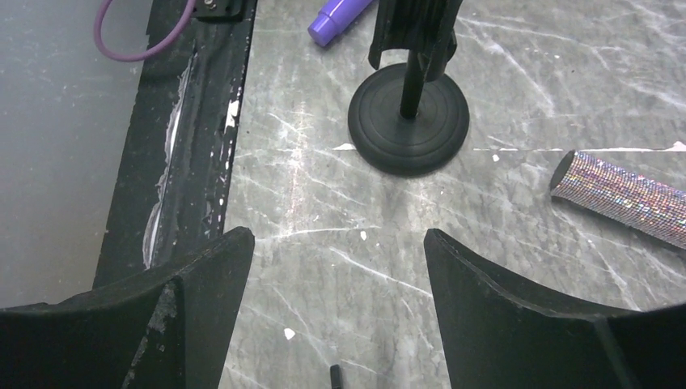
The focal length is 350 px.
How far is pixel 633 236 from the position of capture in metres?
0.30

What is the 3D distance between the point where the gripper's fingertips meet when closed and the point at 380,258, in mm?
172

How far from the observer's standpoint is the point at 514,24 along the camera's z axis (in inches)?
14.37

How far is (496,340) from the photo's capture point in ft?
0.25

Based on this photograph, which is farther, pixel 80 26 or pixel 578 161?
pixel 80 26

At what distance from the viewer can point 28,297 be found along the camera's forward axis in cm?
33.2

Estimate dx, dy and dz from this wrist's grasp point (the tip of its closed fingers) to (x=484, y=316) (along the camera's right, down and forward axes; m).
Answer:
(0.038, 0.011, -0.066)

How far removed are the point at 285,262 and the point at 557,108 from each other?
0.30 meters

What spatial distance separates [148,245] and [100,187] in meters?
0.09

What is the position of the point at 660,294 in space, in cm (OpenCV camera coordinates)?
(25.3, 8.2, 28.2)

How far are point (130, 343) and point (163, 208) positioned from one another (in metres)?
0.31

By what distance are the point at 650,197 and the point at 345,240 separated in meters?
0.24

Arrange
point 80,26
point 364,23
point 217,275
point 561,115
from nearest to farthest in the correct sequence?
point 217,275
point 561,115
point 364,23
point 80,26

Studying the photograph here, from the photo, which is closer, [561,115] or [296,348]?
[296,348]

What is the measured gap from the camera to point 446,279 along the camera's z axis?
0.380 feet

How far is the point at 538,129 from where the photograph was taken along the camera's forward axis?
13.02 inches

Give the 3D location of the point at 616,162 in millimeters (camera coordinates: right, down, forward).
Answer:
(243, -28, 316)

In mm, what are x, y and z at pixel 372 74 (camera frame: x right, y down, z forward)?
(24, -123, 366)

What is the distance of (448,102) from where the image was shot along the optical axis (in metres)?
0.33

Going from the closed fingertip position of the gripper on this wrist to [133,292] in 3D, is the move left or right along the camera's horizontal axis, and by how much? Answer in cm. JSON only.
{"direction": "left", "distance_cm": 4.4}

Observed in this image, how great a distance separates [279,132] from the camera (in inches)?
14.08

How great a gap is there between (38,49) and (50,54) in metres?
0.02

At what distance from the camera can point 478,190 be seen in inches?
12.62

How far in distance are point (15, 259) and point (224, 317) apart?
365mm

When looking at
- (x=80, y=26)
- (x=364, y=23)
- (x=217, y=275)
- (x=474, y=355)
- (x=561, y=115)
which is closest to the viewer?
(x=474, y=355)

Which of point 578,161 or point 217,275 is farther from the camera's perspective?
point 578,161

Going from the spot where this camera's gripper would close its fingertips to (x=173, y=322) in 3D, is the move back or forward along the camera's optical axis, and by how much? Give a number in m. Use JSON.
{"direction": "back", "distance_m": 0.063}
